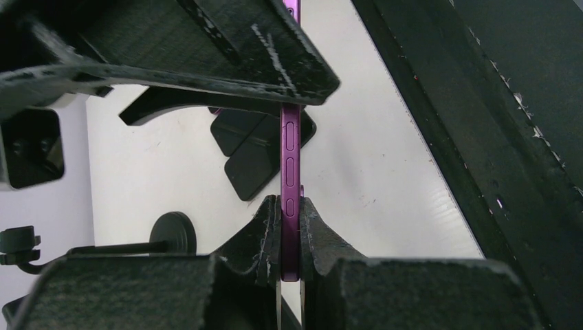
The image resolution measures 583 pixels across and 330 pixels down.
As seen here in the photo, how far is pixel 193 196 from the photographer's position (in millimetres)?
489

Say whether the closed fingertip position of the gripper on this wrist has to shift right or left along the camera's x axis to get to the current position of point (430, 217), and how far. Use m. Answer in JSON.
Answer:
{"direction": "right", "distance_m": 0.130}

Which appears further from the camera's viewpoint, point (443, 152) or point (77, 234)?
point (77, 234)

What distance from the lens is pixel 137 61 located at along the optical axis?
0.341 feet

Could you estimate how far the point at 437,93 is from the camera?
295 mm

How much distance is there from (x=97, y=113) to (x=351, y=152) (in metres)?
0.713

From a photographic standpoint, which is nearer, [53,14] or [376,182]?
[53,14]

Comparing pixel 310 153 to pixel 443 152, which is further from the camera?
pixel 310 153

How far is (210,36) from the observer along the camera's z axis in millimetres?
104

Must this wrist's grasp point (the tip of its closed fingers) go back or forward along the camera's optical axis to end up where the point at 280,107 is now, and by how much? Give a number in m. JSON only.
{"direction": "back", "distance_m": 0.031}

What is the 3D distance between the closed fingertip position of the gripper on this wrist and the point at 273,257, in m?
0.072

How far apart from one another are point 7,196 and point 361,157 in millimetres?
719

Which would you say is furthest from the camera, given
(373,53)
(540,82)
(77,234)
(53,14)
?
(77,234)

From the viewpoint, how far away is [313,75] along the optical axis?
108mm

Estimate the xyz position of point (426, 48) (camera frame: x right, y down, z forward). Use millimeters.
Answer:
(136, -124, 307)

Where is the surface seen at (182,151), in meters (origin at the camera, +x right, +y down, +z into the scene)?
(-0.199, -0.029, 0.524)

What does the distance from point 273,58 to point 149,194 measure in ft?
1.771

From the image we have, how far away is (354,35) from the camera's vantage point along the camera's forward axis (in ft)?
1.172

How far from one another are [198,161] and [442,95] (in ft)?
1.221

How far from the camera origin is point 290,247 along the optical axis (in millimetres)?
117

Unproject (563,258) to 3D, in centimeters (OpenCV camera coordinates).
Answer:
(20.5, 6.9, 22.5)

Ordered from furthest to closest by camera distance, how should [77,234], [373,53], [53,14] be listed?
[77,234] → [373,53] → [53,14]

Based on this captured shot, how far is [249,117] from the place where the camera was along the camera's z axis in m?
0.427

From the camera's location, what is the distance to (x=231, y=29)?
0.104m

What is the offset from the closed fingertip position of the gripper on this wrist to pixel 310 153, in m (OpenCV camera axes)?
(0.020, -0.036, 0.221)

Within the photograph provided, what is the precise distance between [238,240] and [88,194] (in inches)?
30.89

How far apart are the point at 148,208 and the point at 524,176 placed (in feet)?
1.868
